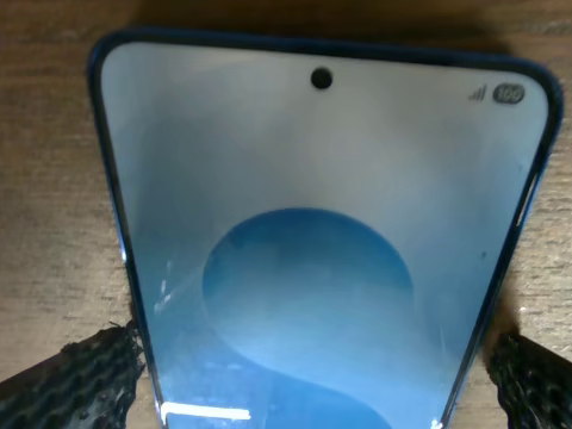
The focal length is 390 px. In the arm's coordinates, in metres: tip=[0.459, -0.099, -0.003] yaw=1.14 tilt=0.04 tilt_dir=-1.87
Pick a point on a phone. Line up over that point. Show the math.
Phone: pixel (327, 165)
Where the gripper would land: (319, 352)
Offset right in the image ~ 0.002 m
Offset up in the image ~ 0.051 m
Image right, in the arm's axes = (cos(yaw), sin(yaw)) = (cos(1.14), sin(1.14)) = (0.418, 0.909)
Image up, in the arm's axes = (-sin(yaw), cos(yaw)) = (-0.909, 0.418)
Move = offset right * image right + offset up * image up = 0.002 * (0.418, 0.909) + 0.051 * (-0.909, 0.418) = (-0.046, 0.023) m
Goal = tip + move = (0.459, -0.099) + (-0.046, 0.023) = (0.413, -0.076) m
Distance to move = sqrt((-0.046)**2 + 0.023**2) = 0.051 m
Lined up already (within 0.02 m)? 0.051 >= 0.02, so no
